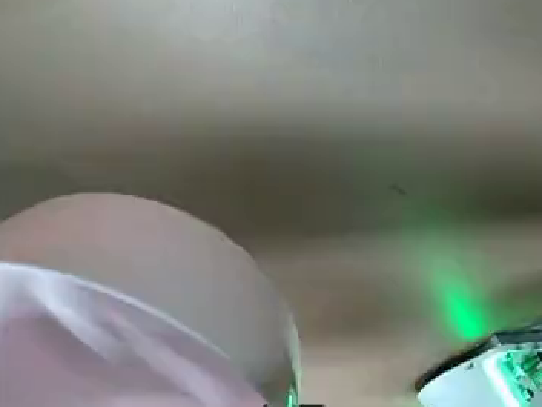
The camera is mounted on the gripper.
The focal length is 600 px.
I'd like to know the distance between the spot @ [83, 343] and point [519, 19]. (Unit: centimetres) Approximately 26.9 centimetres.
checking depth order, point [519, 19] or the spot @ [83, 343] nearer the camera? The spot @ [83, 343].
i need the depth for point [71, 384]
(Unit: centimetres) Approximately 20.9 centimetres.
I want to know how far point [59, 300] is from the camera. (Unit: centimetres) Approximately 20.0 centimetres.
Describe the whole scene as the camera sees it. The view is blurry, with a plain grey-brown and tan background. A large, rounded, pale pinkish shape with a light rim fills the lower left. In the lower right is part of a white device with a dark edge, lit green, and a green glow falls on the background near it.
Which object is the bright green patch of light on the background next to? The white device with a dark edge
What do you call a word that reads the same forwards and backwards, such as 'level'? It is called a palindrome.
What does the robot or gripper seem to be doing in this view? Possibly handling a rounded object; it's unclear
